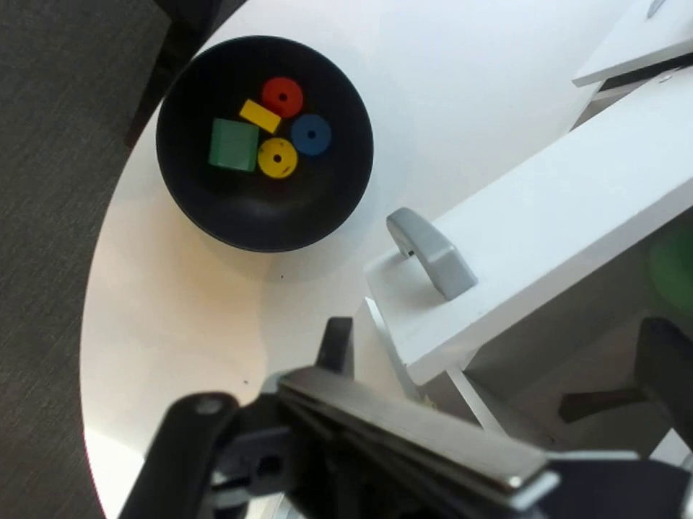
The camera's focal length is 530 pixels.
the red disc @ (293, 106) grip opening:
3.6 cm
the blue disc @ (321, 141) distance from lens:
47.5 cm
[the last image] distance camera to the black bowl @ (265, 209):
47.6 cm
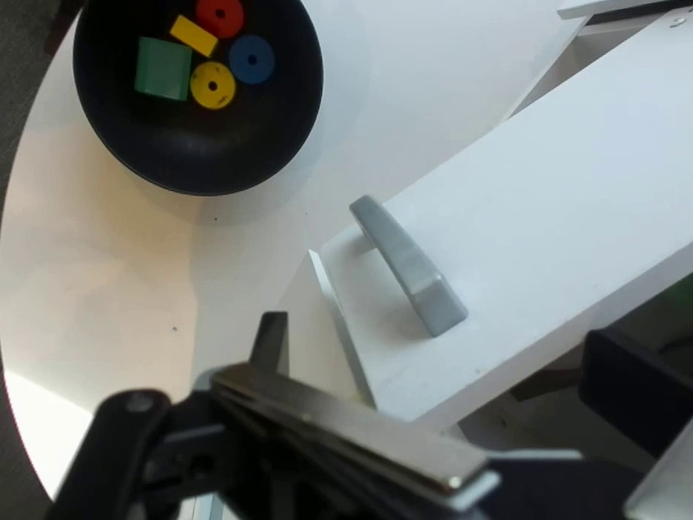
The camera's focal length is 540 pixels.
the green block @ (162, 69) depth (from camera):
40.2 cm
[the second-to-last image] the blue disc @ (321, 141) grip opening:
3.6 cm
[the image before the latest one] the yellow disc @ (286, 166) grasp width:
3.5 cm
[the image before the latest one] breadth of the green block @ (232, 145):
3.8 cm
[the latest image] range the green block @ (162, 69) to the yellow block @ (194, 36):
3.4 cm
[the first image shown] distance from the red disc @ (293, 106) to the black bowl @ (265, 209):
9.4 cm
